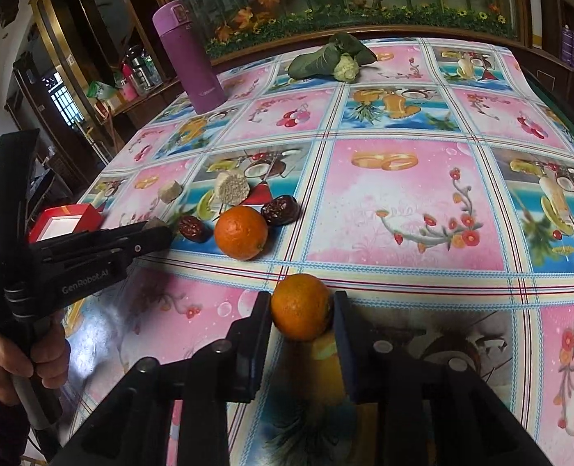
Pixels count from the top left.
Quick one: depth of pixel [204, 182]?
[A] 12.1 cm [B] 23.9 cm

[B]

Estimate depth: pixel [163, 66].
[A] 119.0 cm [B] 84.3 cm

[A]

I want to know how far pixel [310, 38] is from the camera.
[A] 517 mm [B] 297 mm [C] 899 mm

[C]

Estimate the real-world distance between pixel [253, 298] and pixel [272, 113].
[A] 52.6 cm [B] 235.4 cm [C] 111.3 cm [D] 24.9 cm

[D]

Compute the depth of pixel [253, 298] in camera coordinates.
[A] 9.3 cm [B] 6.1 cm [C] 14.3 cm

[C]

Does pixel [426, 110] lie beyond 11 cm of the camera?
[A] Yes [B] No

[A]

